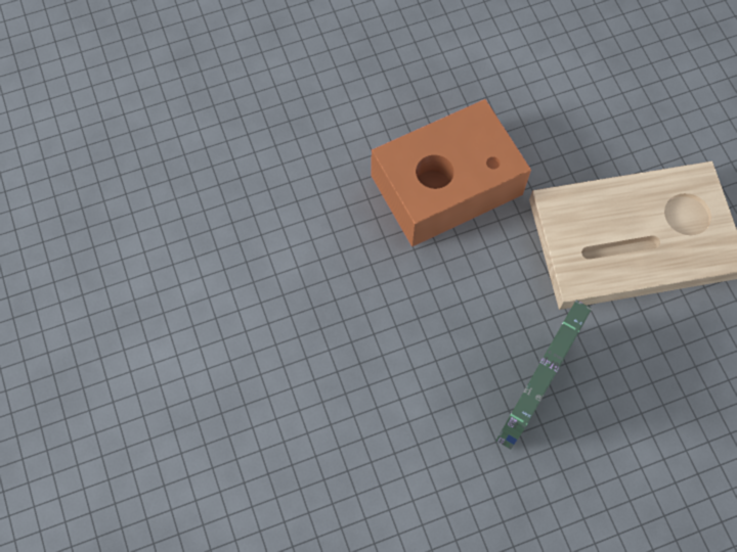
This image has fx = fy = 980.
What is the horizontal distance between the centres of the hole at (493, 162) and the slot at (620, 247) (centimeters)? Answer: 9.5 centimeters
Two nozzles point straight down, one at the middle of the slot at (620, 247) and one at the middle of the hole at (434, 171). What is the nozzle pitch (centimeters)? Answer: 12.6 centimeters
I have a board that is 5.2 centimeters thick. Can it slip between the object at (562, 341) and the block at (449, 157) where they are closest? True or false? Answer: true
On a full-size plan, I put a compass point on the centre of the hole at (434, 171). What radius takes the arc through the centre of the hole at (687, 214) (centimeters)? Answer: 16.5 centimeters
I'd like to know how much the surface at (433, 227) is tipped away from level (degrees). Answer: 90°
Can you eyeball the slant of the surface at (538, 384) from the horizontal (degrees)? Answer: 0°
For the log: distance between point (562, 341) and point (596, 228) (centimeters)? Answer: 10.9 centimeters
